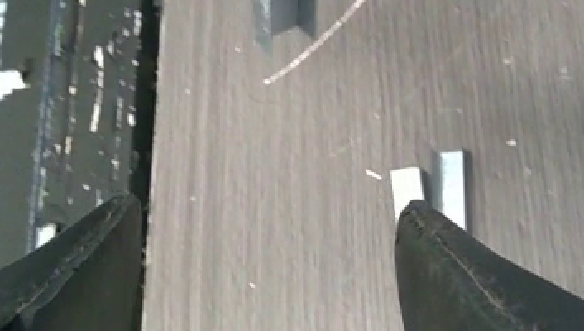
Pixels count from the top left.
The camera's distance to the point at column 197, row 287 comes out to 329 millimeters.
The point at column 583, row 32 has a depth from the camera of 281 millimeters.
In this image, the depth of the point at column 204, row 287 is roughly 327 millimeters.
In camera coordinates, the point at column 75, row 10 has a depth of 408 millimeters.
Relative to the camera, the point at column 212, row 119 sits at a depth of 349 millimeters.
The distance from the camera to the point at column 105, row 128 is 377 millimeters.
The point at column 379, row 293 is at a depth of 291 millimeters.
